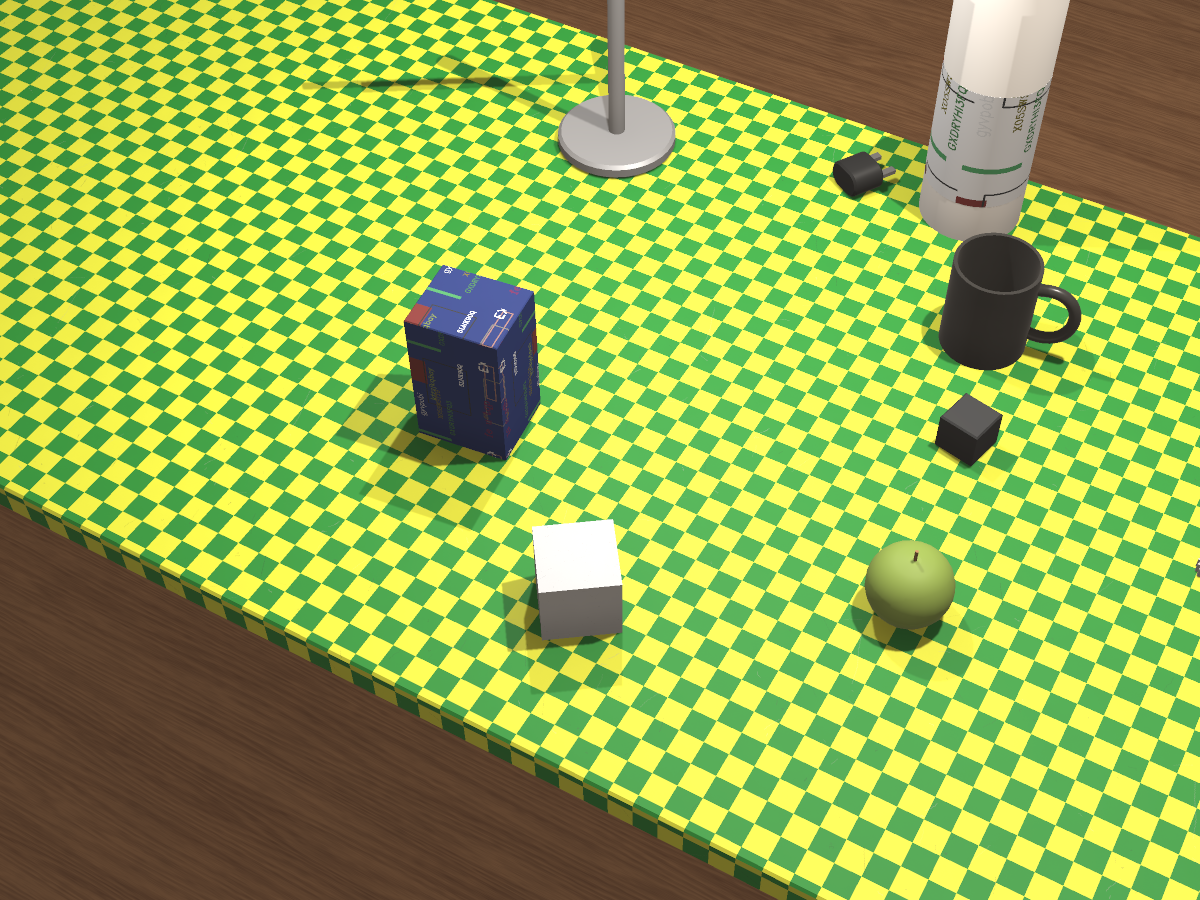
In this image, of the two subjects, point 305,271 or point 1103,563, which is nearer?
point 1103,563

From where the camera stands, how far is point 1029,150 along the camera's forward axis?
141.3 centimetres

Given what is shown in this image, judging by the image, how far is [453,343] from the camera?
4.065 ft

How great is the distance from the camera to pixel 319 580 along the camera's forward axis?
4.094 ft

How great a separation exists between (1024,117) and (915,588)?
1.426 ft

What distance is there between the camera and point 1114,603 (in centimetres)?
122.6

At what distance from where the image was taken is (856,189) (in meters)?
1.497

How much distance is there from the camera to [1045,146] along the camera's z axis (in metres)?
2.657

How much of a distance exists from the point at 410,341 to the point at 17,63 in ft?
2.138

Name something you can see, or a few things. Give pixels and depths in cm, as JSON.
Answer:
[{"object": "mug", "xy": [994, 316], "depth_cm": 132.9}, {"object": "cube", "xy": [578, 579], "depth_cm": 117.4}]

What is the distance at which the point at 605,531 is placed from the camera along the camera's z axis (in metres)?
1.201

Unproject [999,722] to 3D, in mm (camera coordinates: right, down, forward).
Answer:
(273, 186, 1163)

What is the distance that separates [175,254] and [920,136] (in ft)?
4.981

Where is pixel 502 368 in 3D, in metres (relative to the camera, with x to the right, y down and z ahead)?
(-0.071, -0.060, 1.248)

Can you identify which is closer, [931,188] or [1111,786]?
[1111,786]

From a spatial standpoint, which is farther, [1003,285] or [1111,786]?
[1003,285]

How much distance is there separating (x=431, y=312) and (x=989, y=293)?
429 mm

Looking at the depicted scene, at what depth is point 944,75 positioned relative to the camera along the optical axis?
1.384 m
